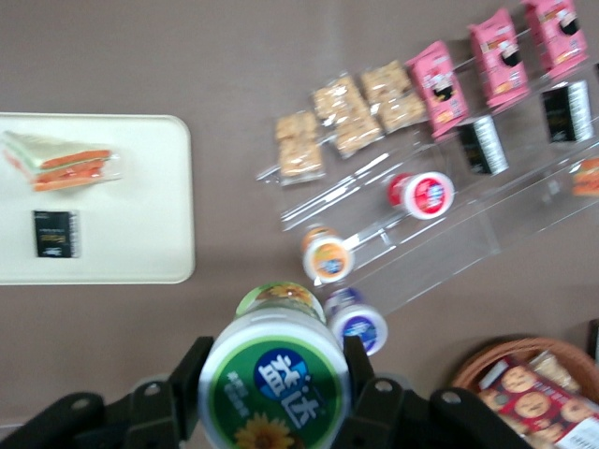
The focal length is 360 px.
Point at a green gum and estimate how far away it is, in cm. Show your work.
Position in the image: (274, 378)
Endpoints: (204, 365), (346, 365)
Apparent size = 346 - 204 = 142 px
Actual size ≈ 4.9 cm
Depth = focal length × actual size / apparent size = 360 × 4.9 / 142 = 12.4 cm
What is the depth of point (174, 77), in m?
0.548
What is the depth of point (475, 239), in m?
0.616
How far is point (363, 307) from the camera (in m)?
0.387
